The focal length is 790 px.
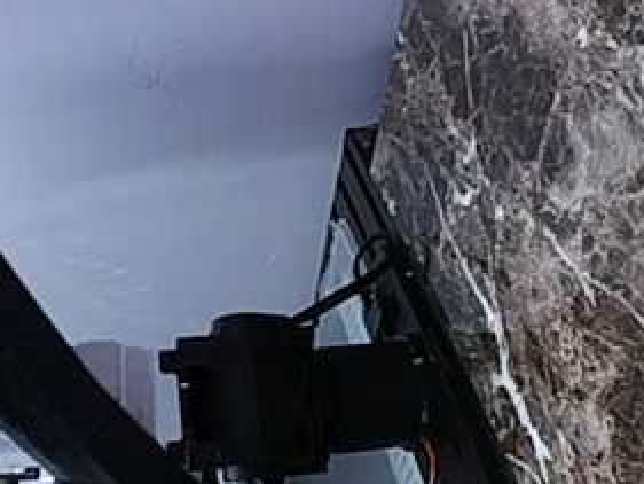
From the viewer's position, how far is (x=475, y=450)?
384 millimetres

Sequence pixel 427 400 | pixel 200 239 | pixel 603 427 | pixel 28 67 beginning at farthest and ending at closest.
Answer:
pixel 200 239, pixel 28 67, pixel 427 400, pixel 603 427

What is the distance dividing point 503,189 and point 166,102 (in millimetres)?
270

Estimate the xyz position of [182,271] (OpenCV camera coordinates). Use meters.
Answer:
(-0.117, 0.025, 0.652)

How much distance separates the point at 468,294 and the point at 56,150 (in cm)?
31.8

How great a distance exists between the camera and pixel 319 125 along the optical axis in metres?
0.58

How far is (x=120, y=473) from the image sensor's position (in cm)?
8.7

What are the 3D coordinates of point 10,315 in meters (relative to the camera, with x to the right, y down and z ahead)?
(-0.042, 0.010, 0.100)

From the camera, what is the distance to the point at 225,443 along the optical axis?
0.38 meters

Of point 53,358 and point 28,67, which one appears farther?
point 28,67

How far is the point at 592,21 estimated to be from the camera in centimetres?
28.7

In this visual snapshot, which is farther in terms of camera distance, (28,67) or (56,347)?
(28,67)

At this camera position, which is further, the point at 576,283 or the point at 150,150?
the point at 150,150

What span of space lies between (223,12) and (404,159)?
0.15m

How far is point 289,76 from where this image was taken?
1.799ft

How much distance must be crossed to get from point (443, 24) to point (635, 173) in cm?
18.2

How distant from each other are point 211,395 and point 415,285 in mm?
152

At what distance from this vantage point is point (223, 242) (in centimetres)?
64.0

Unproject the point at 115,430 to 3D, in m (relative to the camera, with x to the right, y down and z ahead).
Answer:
(-0.025, 0.023, 0.093)

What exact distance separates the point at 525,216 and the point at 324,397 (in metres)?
0.15

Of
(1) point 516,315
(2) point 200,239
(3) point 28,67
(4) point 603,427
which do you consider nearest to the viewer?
(4) point 603,427

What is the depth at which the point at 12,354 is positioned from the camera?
9.7 centimetres

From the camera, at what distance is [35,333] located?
10.0 centimetres
